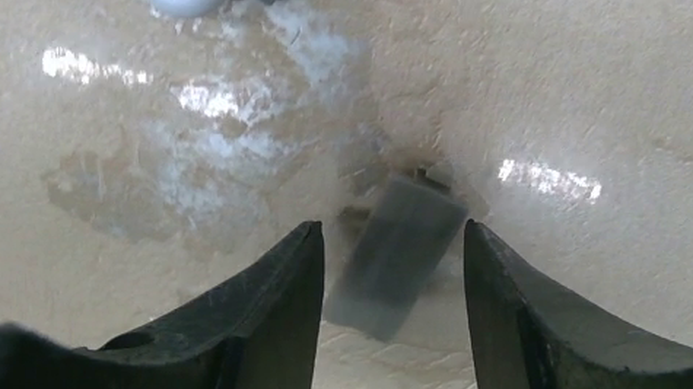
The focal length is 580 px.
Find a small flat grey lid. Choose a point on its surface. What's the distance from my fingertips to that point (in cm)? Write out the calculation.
Where the fingertips would meet: pixel (392, 235), depth ≈ 14.9 cm
Small flat grey lid: pixel (394, 260), depth ≈ 16.7 cm
Forward = object depth - fingertip depth = 16.7 - 14.9 = 1.8 cm
Right of the fingertips ≈ 0.0 cm
Down from the fingertips ≈ 0.9 cm
Straight-line distance = √(forward² + right² + down²) = √(1.8² + 0.0² + 0.9²) = 2.0 cm
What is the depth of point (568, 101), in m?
0.15
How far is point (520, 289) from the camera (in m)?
0.10
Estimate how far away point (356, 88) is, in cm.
15.2
